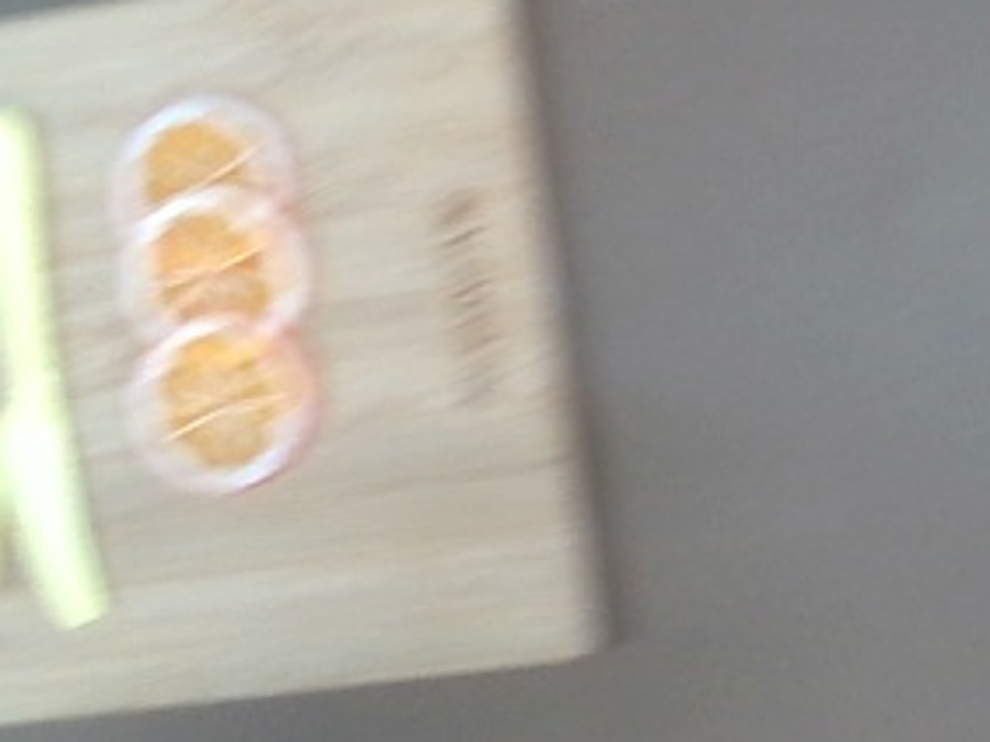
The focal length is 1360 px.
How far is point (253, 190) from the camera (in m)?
0.45
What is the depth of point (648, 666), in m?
0.45
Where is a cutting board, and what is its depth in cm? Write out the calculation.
Location: (421, 540)
Opposite edges: (47, 16), (136, 707)
Span in the image = √((136 - 47)² + (707 - 16)²) = 697 px
True span ≈ 23.4 cm
Distance = focal length × true span / span in the image = 1360 × 23.4 / 697 = 45.7 cm
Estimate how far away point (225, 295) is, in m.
0.45
